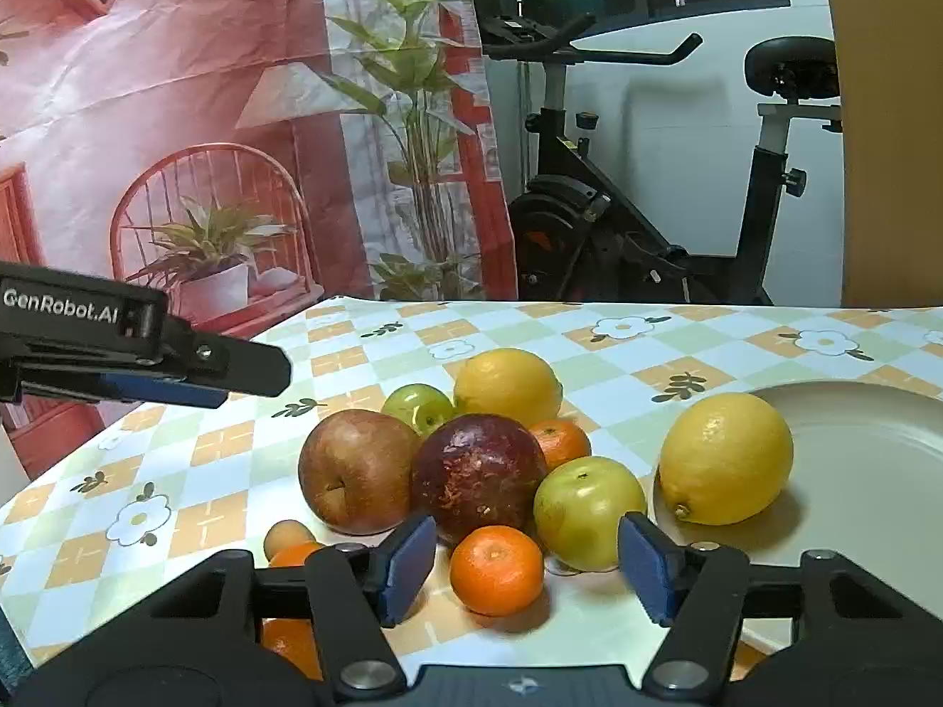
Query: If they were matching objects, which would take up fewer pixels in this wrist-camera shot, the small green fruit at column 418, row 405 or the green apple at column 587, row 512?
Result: the small green fruit
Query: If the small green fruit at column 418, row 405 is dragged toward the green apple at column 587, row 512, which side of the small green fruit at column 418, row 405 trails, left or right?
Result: left
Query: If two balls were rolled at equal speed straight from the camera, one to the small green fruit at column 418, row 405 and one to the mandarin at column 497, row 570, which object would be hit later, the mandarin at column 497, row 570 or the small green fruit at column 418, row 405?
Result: the small green fruit
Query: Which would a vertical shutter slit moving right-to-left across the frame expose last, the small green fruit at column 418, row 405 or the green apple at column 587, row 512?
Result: the small green fruit
